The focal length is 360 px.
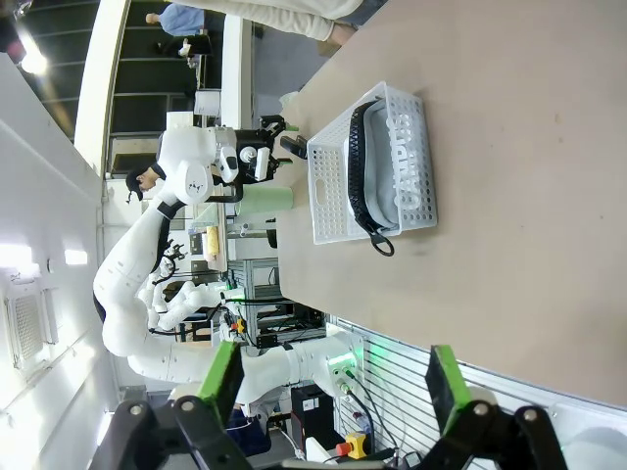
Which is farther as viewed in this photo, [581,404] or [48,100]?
[48,100]

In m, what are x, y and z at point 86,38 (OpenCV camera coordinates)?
(-2.902, -2.720, 3.471)

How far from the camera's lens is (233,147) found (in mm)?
733

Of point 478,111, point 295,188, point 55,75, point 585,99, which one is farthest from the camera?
point 55,75

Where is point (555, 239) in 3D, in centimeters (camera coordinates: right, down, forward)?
(27.0, -0.7, 32.5)

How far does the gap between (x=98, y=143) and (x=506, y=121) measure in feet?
15.04

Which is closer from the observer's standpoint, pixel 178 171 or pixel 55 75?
pixel 178 171

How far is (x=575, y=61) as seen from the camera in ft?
0.81

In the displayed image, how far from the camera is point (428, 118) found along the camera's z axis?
0.50 m

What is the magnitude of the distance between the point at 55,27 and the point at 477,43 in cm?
533.6

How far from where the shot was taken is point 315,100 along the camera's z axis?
0.96 m

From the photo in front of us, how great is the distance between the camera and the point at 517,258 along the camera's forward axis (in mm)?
387

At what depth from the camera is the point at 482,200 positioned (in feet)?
1.41

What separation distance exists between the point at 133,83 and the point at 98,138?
2.756 feet

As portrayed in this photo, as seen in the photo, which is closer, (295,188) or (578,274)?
(578,274)

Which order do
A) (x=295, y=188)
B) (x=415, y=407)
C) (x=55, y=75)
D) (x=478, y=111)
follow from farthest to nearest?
1. (x=55, y=75)
2. (x=295, y=188)
3. (x=415, y=407)
4. (x=478, y=111)

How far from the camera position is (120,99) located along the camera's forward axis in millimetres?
3871

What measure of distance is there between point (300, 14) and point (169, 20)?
285.9cm

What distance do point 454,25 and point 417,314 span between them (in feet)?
1.60

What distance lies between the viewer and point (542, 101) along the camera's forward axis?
0.30m

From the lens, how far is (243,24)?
1493 mm

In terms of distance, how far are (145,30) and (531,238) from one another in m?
5.07

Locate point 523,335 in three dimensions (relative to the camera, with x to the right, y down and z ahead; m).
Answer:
(0.271, 0.112, 0.384)
